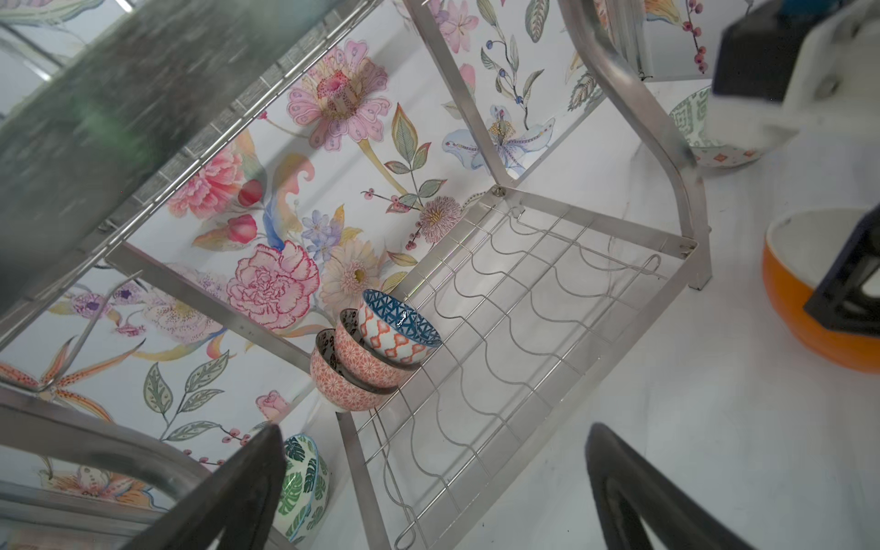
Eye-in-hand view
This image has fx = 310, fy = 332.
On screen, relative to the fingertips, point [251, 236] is higher.
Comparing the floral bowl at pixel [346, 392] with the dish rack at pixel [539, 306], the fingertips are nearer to the floral bowl.
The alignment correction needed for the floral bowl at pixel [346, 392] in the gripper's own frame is 0.096 m to the left and 0.174 m down.
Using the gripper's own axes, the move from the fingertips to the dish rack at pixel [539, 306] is 0.127 m to the right, 0.124 m down and 0.258 m forward.
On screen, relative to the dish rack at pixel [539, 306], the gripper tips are lower.
